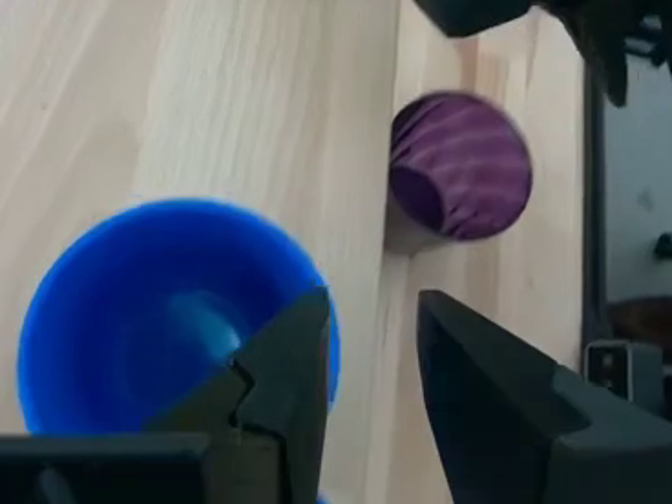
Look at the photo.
- Tell me whether the dark purple cup @ (459, 157) is left or right of the end effector.
- To reach the dark purple cup @ (459, 157), the hand has to go right.
- Compute the depth of the dark purple cup @ (459, 157) in camera coordinates. Roughly is fine.
- The camera's distance to the dark purple cup @ (459, 157) comes out to 398 mm.
